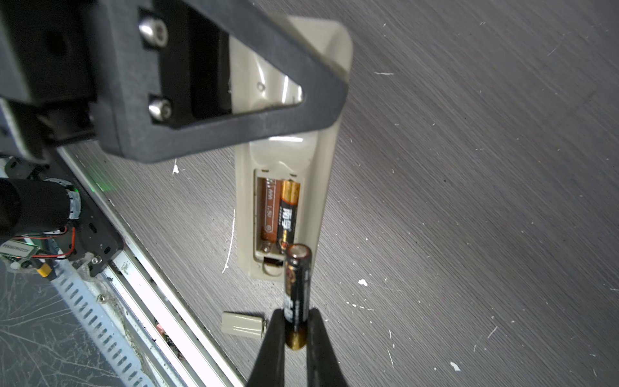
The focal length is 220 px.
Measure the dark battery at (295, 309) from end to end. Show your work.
Physical span ≈ 4.4 cm
Edge pixels: (293, 349), (299, 244)
Apparent span = √((299 - 293)² + (349 - 244)²) = 105 px
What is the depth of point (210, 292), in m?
0.286
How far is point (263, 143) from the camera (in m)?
0.096
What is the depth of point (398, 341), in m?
0.260
